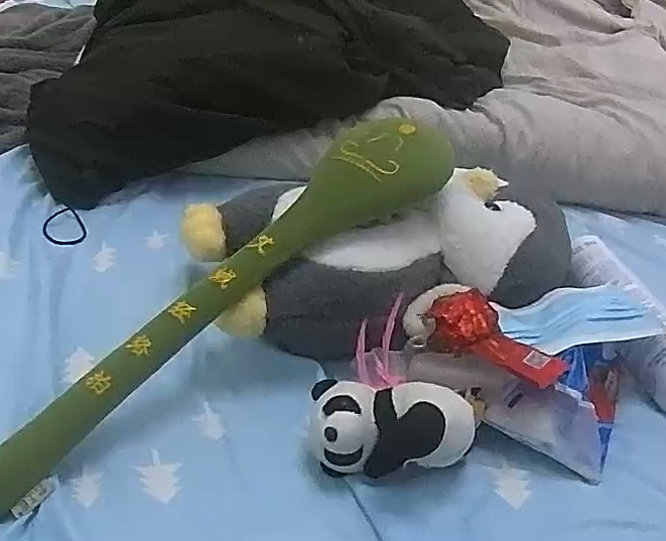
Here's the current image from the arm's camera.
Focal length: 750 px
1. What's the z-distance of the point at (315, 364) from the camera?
57.3cm
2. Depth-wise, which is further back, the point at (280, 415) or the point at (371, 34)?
The point at (371, 34)
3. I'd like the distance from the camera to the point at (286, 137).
80.6cm
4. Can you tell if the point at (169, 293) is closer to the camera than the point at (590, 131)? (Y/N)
Y
